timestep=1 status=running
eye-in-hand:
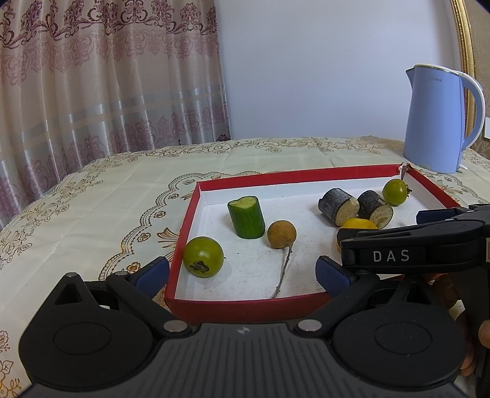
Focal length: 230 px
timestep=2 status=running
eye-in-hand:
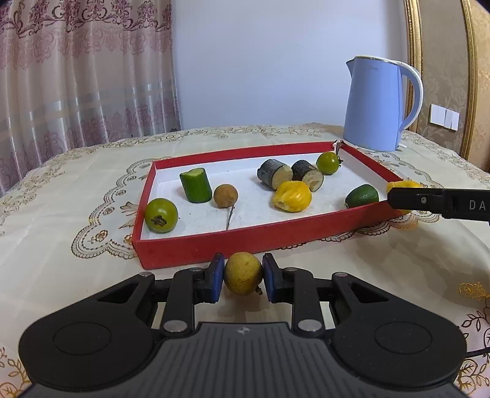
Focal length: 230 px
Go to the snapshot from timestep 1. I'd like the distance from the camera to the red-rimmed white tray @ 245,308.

133 millimetres

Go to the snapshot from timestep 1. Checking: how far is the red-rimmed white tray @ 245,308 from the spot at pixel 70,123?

894 millimetres

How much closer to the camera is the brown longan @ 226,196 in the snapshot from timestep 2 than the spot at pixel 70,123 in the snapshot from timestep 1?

383 millimetres

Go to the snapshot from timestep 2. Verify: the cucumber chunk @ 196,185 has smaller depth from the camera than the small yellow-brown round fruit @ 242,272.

No

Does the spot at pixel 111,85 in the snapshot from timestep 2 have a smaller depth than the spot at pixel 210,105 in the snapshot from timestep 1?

Yes

